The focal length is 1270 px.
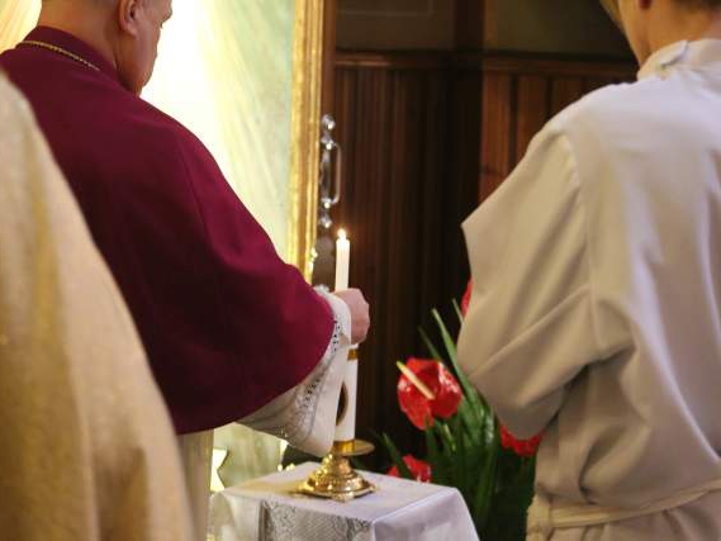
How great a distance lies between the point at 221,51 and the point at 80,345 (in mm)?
2700

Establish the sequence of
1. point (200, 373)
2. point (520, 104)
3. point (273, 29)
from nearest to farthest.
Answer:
point (200, 373) < point (273, 29) < point (520, 104)

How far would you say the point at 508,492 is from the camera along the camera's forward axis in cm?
319

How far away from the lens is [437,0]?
16.0 feet

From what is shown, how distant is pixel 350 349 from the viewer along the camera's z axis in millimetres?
2312

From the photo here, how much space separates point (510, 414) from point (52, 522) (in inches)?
40.4

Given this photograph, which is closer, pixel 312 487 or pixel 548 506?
pixel 548 506

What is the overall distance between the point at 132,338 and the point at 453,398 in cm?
229

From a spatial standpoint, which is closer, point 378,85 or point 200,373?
point 200,373

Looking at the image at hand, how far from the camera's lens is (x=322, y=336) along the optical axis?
203cm

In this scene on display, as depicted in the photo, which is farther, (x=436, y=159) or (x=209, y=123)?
(x=436, y=159)

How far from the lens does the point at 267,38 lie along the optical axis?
3380mm

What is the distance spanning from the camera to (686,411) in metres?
1.61

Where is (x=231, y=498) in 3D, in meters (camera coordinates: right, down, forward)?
(-0.26, 0.45, 2.53)

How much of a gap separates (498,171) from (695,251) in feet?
10.4

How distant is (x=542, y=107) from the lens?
4.83 m

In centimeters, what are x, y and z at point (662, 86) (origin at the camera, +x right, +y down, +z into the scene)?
(40, -25, 170)

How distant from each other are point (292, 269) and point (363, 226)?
2871 mm

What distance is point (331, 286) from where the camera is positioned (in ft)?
11.3

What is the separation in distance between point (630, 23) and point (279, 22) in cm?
171

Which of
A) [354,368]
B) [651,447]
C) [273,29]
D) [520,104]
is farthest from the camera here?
[520,104]

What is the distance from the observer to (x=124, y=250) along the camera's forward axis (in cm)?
185

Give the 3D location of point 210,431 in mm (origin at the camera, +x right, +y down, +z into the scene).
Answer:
(-263, 283, 2228)
